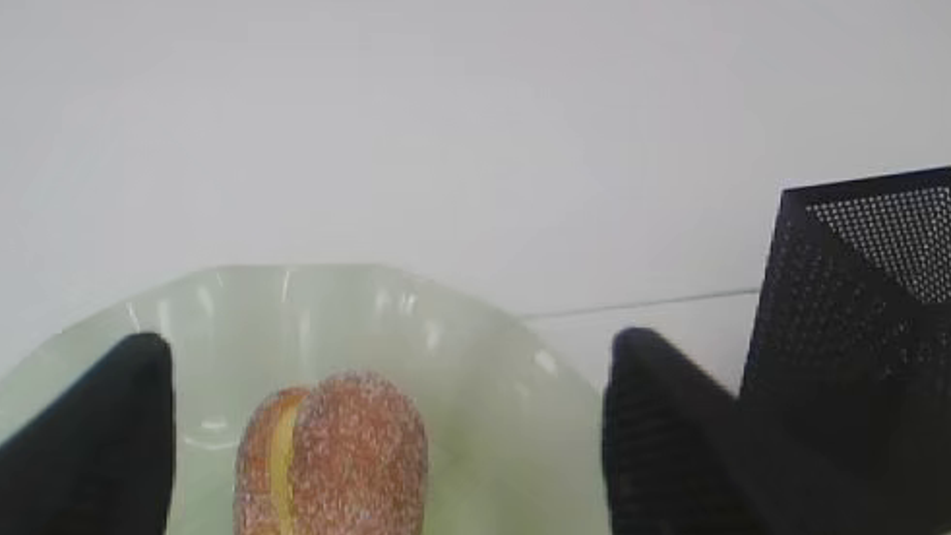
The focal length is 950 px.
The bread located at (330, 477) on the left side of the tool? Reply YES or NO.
YES
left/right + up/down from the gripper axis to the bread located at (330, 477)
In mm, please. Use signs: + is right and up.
[-16, -123]
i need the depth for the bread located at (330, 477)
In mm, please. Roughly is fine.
287
